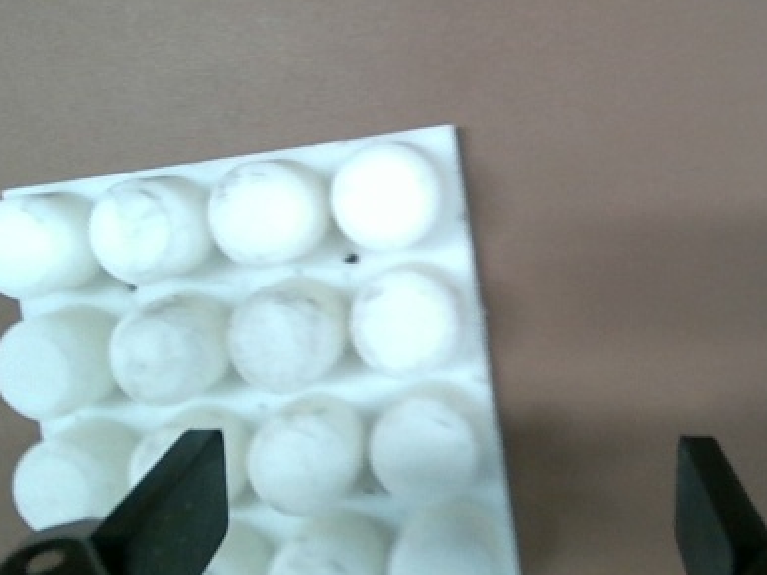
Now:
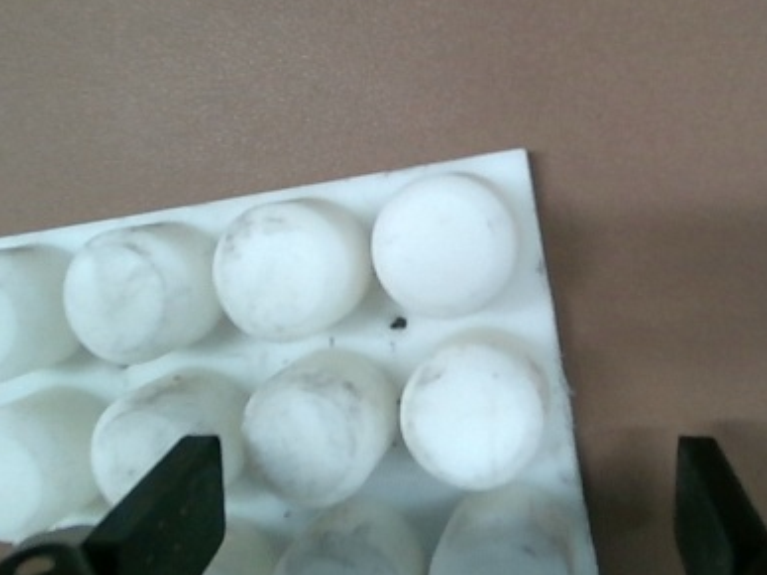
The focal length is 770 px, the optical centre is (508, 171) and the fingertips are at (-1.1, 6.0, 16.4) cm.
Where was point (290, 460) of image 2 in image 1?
[266, 357]
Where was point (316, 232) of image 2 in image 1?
[288, 186]
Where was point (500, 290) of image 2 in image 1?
[428, 232]
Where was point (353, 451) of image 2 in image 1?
[314, 349]
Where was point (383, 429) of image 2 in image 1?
[338, 335]
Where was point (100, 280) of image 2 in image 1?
[119, 218]
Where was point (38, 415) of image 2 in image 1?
[66, 323]
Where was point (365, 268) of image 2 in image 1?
[326, 214]
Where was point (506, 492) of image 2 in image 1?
[429, 381]
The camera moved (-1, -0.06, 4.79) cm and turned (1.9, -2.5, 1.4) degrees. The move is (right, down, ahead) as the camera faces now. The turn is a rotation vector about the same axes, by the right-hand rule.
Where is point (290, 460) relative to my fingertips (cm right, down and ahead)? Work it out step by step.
Same point in image 1: (266, 357)
Lens distortion: small
With the camera's turn undone = (266, 357) rotated by (-1.9, 2.5, -1.4) degrees = (305, 387)
Parallax in y = 387 − 460 = -73 px
Pixels from centre = 387 − 171 = 216 px
Depth = (focal length × move down − pixels from centre × move ahead) ÷ parallax = (770 × (-0.06) − 216 × 4.79) ÷ (-73) = (-46.2 − 1034.64) ÷ (-73) = -1080.84 ÷ (-73) = 14.8 cm
Right of the camera = (x − centre x) × depth ÷ focal length = (290 − 508) × 14.8 ÷ 770 = -4.2 cm
Down from the camera = (y − centre y) × depth ÷ focal length = (460 − 171) × 14.8 ÷ 770 = 5.6 cm
From the fingertips = (right, down, depth) − fingertips = (-4.2, 5.6, 14.8) − (-1.1, 6.0, 16.4) = (-3.1, -0.4, -1.6) cm
If I closed now, would that point be between the fingertips? maybe
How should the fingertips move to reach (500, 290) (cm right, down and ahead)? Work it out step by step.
Same point in image 1: (428, 232)
Lens distortion: small
With the camera's turn undone = (428, 232) rotated by (-1.9, 2.5, -1.4) degrees = (463, 259)
Parallax in x = 463 − 500 = -37 px
Pixels from centre = 463 − 508 = -45 px
Depth = (focal length × move right − pixels from centre × move ahead) ÷ parallax = (770 × (-1) − (-45) × 4.79) ÷ (-37) = (-770 − (-215.55)) ÷ (-37) = -554.45 ÷ (-37) = 15.0 cm
Right of the camera = (x − centre x) × depth ÷ focal length = (500 − 508) × 15.0 ÷ 770 = -0.2 cm
Down from the camera = (y − centre y) × depth ÷ focal length = (290 − 171) × 15.0 ÷ 770 = 2.3 cm
From the fingertips = (right, down, depth) − fingertips = (-0.2, 2.3, 15.0) − (-1.1, 6.0, 16.4) = (0.9, -3.7, -1.4) cm
If I closed now, would that point be between the fingertips? no
